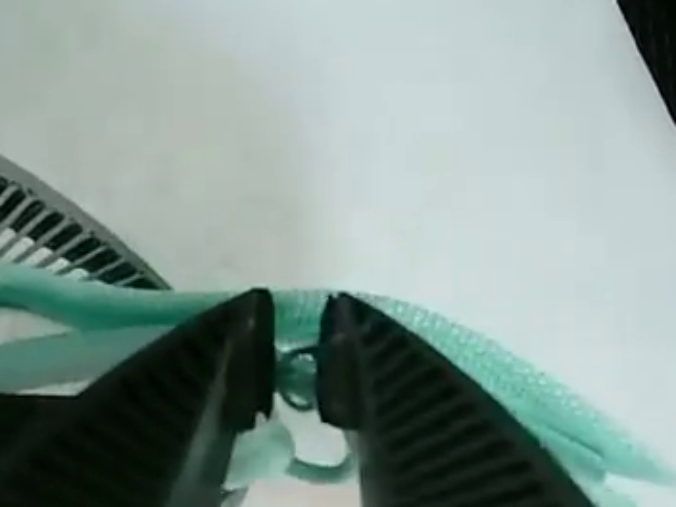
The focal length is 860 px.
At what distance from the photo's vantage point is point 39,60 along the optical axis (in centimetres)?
32.2

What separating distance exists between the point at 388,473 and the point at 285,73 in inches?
11.25

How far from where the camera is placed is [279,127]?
360 millimetres

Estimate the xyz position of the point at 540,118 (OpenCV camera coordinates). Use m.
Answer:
(0.098, -0.066, 0.417)

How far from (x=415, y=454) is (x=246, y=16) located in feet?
0.96

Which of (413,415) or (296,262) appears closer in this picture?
(413,415)

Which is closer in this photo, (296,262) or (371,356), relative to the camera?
(371,356)

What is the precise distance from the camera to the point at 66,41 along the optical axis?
0.33 meters

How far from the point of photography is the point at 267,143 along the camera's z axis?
35.6 centimetres

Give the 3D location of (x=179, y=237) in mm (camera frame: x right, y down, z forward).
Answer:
(-62, -6, 335)

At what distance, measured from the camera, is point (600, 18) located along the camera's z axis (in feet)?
1.45

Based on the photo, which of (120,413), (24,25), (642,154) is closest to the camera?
(120,413)

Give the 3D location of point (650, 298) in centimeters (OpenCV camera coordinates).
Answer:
(15.1, 2.1, 42.8)

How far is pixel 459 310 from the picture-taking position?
15.09 inches

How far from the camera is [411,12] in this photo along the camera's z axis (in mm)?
395

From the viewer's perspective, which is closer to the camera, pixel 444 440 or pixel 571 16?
pixel 444 440

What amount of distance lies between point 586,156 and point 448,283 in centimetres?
10.4

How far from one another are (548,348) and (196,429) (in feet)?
1.05

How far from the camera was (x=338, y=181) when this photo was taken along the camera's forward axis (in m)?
0.37

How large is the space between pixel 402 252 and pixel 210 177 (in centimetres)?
9.0

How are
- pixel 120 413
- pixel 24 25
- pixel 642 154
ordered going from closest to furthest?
pixel 120 413, pixel 24 25, pixel 642 154

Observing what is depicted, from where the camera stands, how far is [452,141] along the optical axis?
0.39 metres

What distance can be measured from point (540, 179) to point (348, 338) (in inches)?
12.11
